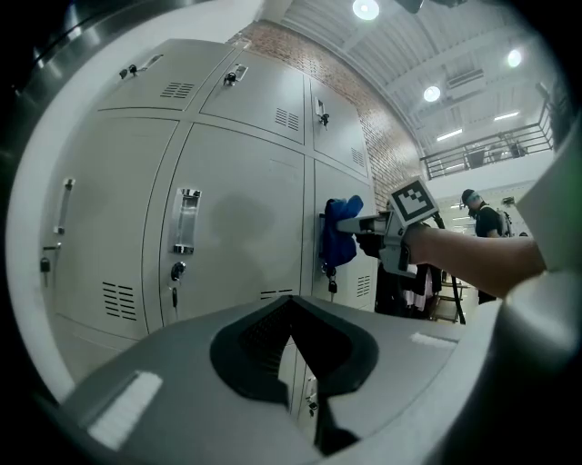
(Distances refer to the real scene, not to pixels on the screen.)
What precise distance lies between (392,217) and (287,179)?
21.8cm

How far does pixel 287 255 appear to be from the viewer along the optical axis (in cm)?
27.3

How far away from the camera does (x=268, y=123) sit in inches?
11.05

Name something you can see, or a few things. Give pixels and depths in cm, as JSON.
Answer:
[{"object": "cloth", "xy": [340, 231], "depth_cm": 28.0}, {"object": "cabinet", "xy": [245, 227], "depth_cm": 23.9}]

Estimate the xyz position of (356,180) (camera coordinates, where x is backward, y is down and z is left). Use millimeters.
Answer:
(-423, -175, -221)

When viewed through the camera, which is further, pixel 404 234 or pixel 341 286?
pixel 341 286

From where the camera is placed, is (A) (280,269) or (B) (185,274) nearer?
(B) (185,274)

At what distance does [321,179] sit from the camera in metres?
0.340

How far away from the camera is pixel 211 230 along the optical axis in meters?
0.210

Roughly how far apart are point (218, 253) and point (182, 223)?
7.8 cm

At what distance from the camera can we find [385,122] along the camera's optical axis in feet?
8.170

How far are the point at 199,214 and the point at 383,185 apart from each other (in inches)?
91.78

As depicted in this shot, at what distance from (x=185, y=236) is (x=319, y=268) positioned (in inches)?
10.87

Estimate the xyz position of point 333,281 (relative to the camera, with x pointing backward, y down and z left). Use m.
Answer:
(-0.299, 0.116, -0.096)

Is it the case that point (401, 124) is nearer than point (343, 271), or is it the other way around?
point (343, 271)

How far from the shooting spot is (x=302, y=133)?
0.329 metres

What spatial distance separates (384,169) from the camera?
192.2 cm

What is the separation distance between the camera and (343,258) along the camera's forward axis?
286 millimetres
